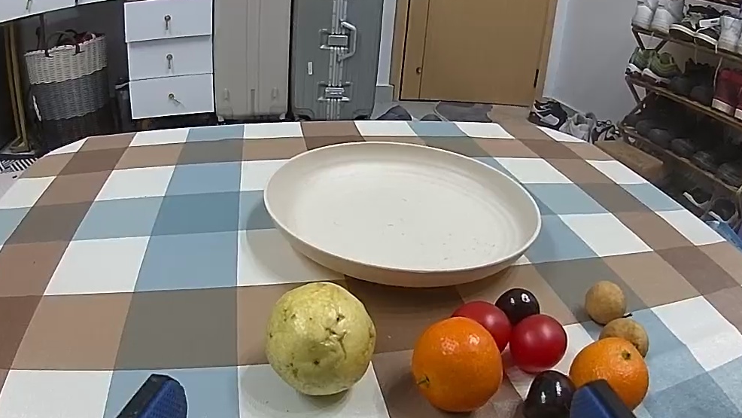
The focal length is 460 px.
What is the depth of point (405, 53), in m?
2.244
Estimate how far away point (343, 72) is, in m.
1.717
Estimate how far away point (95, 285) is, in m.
0.248
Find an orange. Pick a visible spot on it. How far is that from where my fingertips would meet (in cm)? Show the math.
Where the fingertips would meet: pixel (377, 364), depth: about 13.1 cm
Orange: pixel (455, 359), depth: about 18.1 cm
Ahead = object depth - fingertip depth = 18.1 - 13.1 = 5.0 cm
Right of the fingertips: about 3.2 cm
Down from the fingertips: about 1.2 cm
Distance = sqrt(ahead^2 + right^2 + down^2) = sqrt(5.0^2 + 3.2^2 + 1.2^2) = 6.1 cm
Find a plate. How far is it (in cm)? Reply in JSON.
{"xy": [372, 210], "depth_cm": 35.0}
